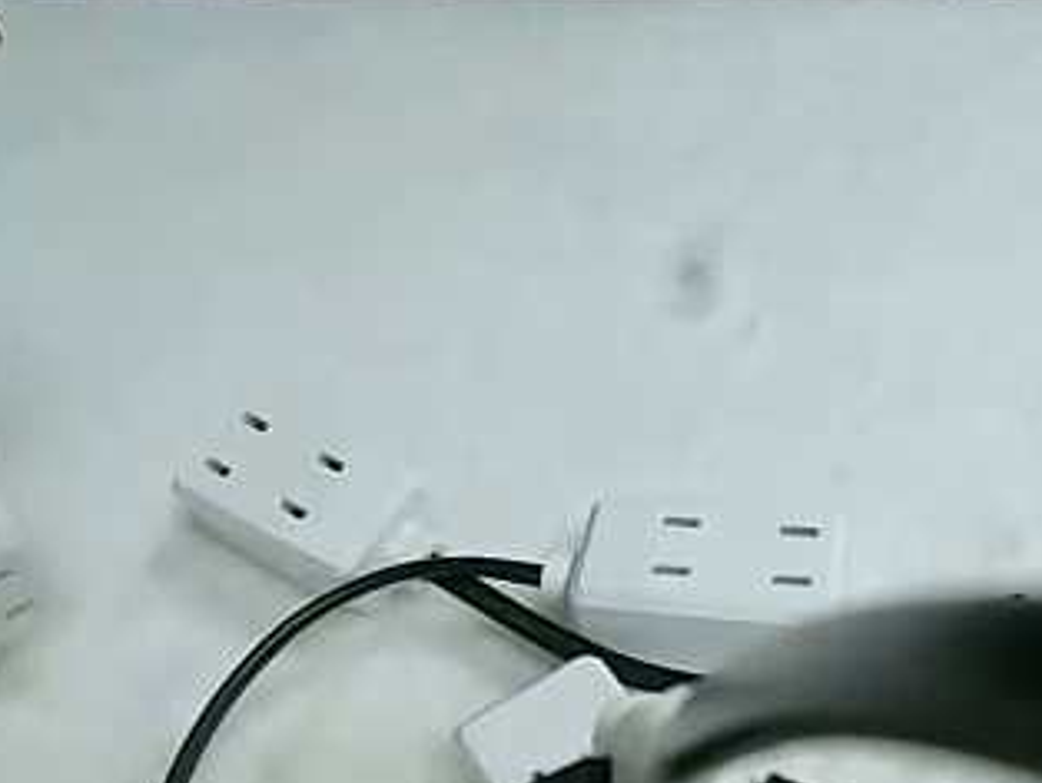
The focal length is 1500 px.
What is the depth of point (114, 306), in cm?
37.3
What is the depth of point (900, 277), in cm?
34.1
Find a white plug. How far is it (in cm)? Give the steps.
Location: (681, 585)
Opposite edges: (569, 585), (844, 585)
Size in the image = 844 - 569 = 275 px
Real size ~ 5.0 cm
Distance = focal length * real size / size in the image = 1500 * 5.0 / 275 = 27.3 cm
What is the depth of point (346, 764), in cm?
27.5
